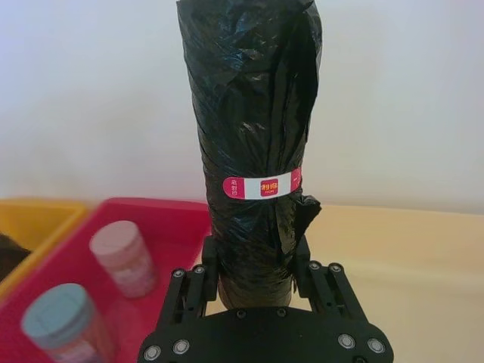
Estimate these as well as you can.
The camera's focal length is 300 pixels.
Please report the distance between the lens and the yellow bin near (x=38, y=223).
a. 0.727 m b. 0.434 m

b

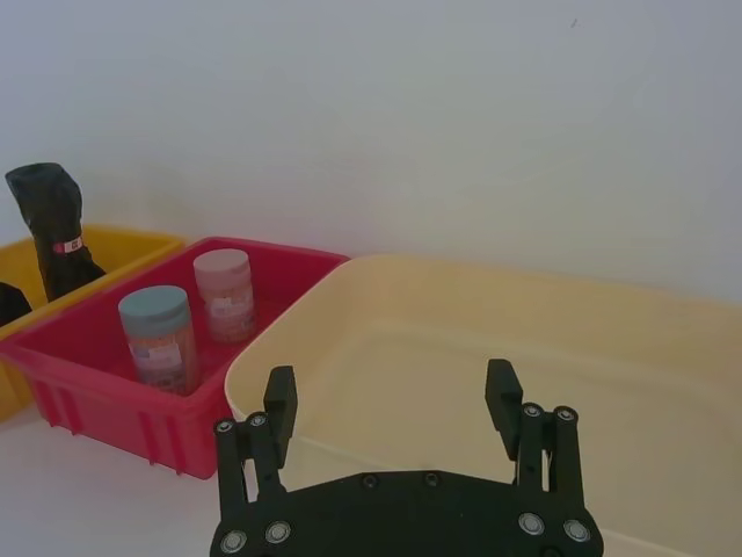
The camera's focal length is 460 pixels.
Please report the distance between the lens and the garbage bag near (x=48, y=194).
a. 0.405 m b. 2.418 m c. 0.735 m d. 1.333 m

a

